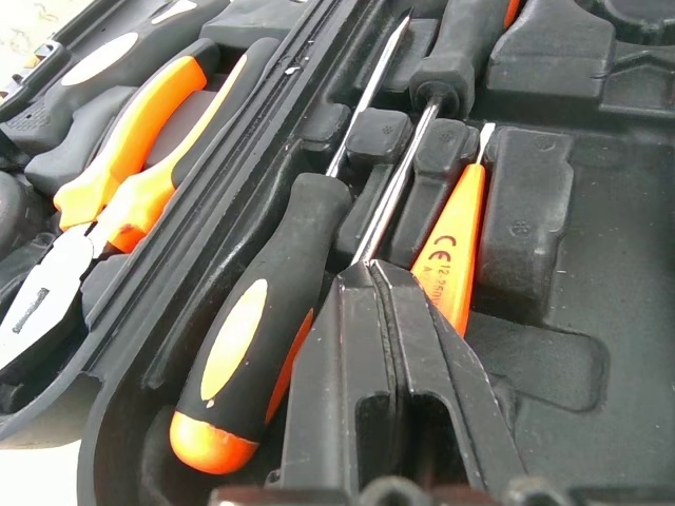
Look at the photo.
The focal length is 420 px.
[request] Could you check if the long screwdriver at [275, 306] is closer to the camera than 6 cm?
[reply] No
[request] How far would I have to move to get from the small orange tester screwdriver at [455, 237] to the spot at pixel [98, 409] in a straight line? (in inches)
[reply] 3.7 in
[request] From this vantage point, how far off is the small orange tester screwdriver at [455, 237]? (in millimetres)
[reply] 105 mm
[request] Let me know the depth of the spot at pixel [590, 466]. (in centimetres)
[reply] 8.9 cm
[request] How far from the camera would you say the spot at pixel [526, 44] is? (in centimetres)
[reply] 13.4 cm
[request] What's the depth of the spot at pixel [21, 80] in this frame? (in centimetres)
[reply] 17.8 cm
